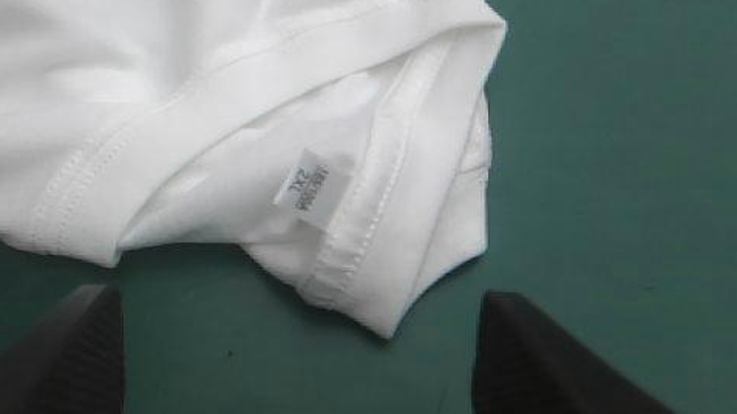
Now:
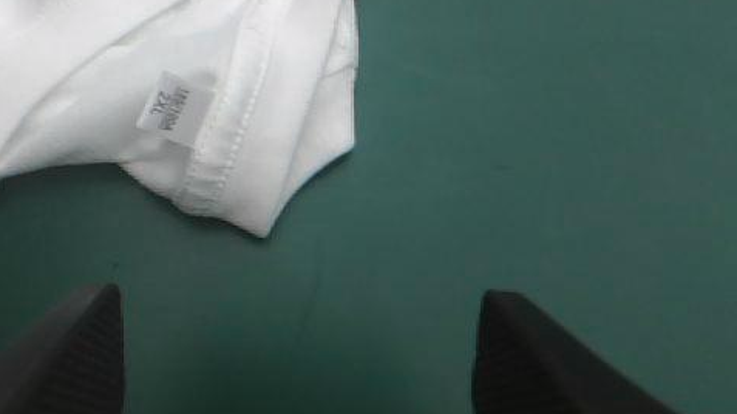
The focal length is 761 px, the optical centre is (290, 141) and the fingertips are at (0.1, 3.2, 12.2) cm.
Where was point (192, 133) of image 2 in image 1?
[327, 215]
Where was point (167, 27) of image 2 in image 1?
[300, 112]
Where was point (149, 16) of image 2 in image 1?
[282, 102]
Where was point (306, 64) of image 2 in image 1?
[442, 157]
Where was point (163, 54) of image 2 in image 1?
[298, 137]
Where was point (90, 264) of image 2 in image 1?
[202, 350]
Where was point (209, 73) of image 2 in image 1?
[346, 156]
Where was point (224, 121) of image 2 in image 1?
[360, 206]
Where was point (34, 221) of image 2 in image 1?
[153, 298]
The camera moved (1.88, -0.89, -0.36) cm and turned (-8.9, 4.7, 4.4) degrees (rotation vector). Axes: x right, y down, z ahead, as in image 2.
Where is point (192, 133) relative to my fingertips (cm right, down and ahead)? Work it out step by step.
Match in image 1: (327, 215)
Lens distortion: small
Corrected for the turn = (327, 215) rotated by (8.9, -4.7, -4.4) degrees = (265, 96)
Disparity in x = 265 − 192 = 73 px
Pixels from centre = 265 − 290 = -25 px
Depth = (focal length × move right − pixels from centre × move ahead) ÷ disparity = (761 × 1.88 − (-25) × (-0.36)) ÷ 73 = (1430.68 − 9) ÷ 73 = 1421.68 ÷ 73 = 19.5 cm
Right of the camera = (x − centre x) × depth ÷ focal length = (192 − 290) × 19.5 ÷ 761 = -2.5 cm
Down from the camera = (y − centre y) × depth ÷ focal length = (133 − 141) × 19.5 ÷ 761 = -0.2 cm
From the fingertips = (right, down, depth) − fingertips = (-2.5, -0.2, 19.5) − (0.1, 3.2, 12.2) = (-2.6, -3.4, 7.3) cm
Is that point where the fingertips would close? no
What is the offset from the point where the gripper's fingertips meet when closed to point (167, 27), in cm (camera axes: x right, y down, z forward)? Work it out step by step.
Match in image 1: (300, 112)
Lens distortion: small
Corrected for the turn = (300, 112) rotated by (8.9, -4.7, -4.4) degrees = (230, -6)
Disparity in x = 230 − 167 = 63 px
Pixels from centre = 230 − 290 = -60 px
Depth = (focal length × move right − pixels from centre × move ahead) ÷ disparity = (761 × 1.88 − (-60) × (-0.36)) ÷ 63 = (1430.68 − 21.6) ÷ 63 = 1409.08 ÷ 63 = 22.4 cm
Right of the camera = (x − centre x) × depth ÷ focal length = (167 − 290) × 22.4 ÷ 761 = -3.6 cm
Down from the camera = (y − centre y) × depth ÷ focal length = (27 − 141) × 22.4 ÷ 761 = -3.4 cm
From the fingertips = (right, down, depth) − fingertips = (-3.6, -3.4, 22.4) − (0.1, 3.2, 12.2) = (-3.7, -6.6, 10.2) cm
Is that point where the fingertips would close? no
